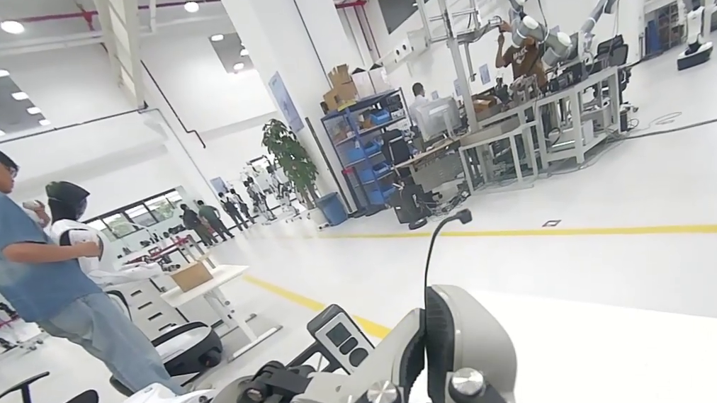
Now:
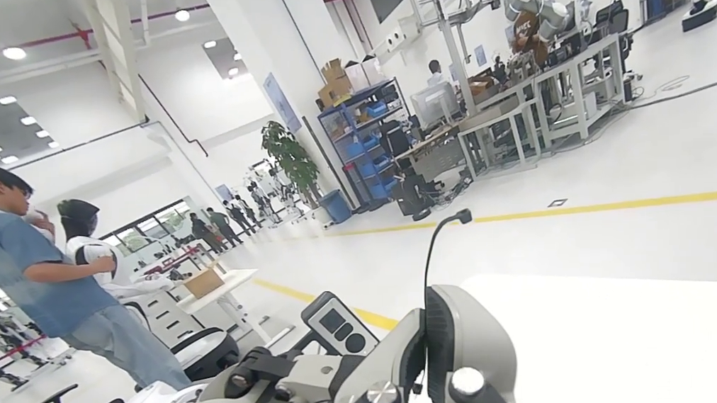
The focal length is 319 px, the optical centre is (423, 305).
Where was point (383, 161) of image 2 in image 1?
[383, 168]
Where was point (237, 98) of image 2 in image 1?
[240, 93]
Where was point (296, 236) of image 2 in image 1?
[290, 235]
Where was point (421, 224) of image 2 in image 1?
[417, 233]
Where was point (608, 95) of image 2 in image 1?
[605, 124]
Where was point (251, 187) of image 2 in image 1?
[247, 182]
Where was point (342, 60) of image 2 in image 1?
[349, 66]
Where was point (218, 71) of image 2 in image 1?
[223, 64]
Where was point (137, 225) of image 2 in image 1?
[125, 211]
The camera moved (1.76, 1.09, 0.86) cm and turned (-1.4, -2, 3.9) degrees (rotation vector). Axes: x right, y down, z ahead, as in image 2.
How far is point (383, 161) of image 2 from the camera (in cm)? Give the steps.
Match in image 1: (383, 168)
Lens distortion: small
With the camera's turn undone = (383, 168) rotated by (1.4, 2, -3.9) degrees = (384, 162)
Parallax in x = 384 - 383 = 1 px, too small to triangulate
Estimated depth ≈ 506.1 cm
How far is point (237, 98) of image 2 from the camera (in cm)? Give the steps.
Match in image 1: (240, 93)
Lens distortion: small
With the camera's turn undone = (240, 93) rotated by (1.4, 2, -3.9) degrees = (238, 99)
Parallax in x = 238 - 237 = 1 px, too small to triangulate
Estimated depth ≈ 636.5 cm
